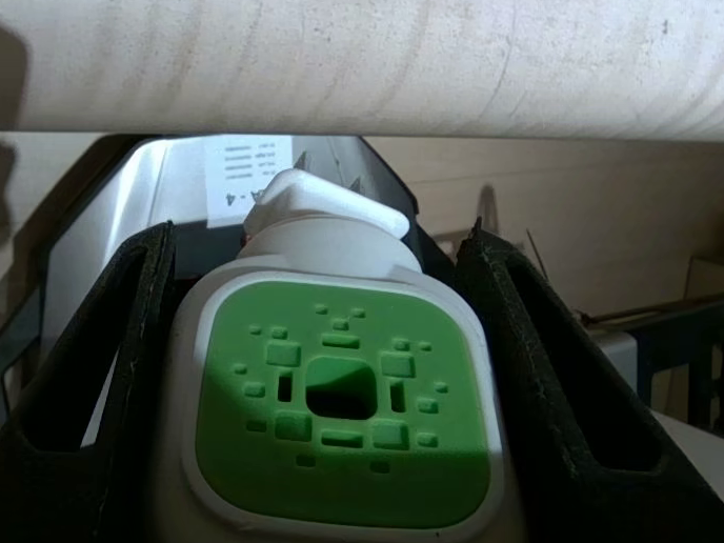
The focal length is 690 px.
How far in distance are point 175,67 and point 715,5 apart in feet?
0.67

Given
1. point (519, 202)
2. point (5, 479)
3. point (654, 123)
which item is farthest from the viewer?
point (519, 202)

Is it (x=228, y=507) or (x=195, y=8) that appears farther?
(x=195, y=8)

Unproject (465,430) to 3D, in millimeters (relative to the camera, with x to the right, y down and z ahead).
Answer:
(12, 20, 87)

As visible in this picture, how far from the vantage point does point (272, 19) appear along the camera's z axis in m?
0.19

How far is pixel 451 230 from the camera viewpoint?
3.948 ft

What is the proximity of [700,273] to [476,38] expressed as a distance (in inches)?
55.31

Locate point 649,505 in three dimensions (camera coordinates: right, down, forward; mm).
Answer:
(31, 25, 79)

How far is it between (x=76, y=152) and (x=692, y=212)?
1184mm

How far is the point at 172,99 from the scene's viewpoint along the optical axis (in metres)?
0.19

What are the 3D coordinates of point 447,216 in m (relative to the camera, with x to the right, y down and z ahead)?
(0.140, -0.093, 1.193)

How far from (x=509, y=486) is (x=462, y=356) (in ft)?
0.06

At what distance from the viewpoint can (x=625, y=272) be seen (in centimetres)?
142.0

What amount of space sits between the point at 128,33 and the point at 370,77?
7.6cm

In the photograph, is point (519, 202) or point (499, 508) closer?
point (499, 508)

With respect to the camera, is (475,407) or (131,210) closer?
(475,407)

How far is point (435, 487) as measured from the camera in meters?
0.08

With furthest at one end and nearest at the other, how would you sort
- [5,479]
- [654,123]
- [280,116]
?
[654,123] > [280,116] > [5,479]

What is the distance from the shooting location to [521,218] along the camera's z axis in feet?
4.15

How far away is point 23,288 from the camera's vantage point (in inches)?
34.08

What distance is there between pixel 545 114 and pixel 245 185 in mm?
506

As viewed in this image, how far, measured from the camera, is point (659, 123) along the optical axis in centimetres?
29.1

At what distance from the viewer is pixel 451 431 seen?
0.282 feet
